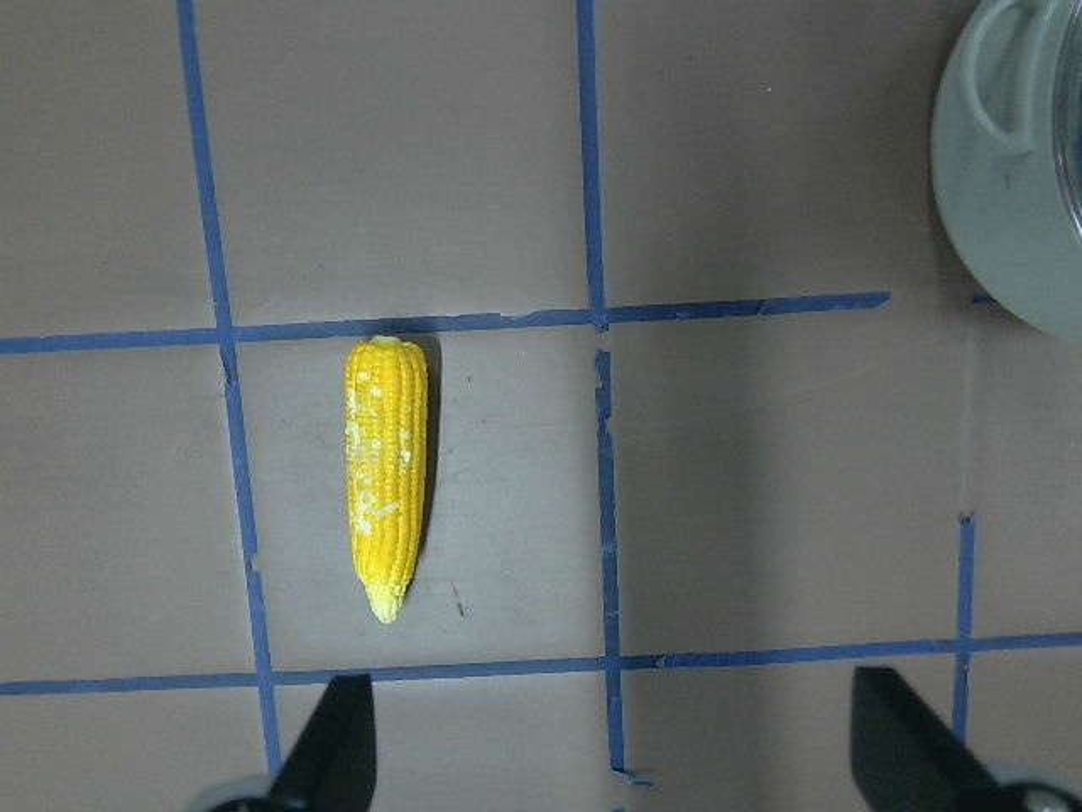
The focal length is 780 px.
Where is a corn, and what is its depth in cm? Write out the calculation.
Position in the image: (384, 367)
Edges: (386, 337), (386, 623)
Size in pixels = 623 − 337 = 286 px
Physical size ≈ 18.4 cm
Depth = focal length × physical size ÷ size in pixels = 780 × 18.4 ÷ 286 = 50.2 cm
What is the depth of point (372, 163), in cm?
47.8
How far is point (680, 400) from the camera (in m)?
0.503
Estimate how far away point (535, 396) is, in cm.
50.3
